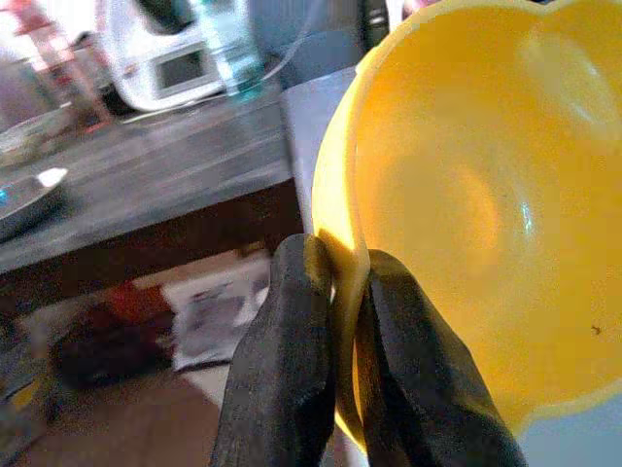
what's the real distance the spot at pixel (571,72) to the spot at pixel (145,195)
0.413 metres
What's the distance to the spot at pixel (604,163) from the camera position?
0.146 metres
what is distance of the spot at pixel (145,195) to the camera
0.443 metres
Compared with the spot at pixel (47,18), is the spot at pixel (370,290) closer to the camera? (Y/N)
Y
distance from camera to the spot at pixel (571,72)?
0.142 metres
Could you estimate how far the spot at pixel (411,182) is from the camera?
0.147 metres
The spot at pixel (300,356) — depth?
0.060 metres
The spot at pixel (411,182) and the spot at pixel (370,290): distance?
0.083 metres
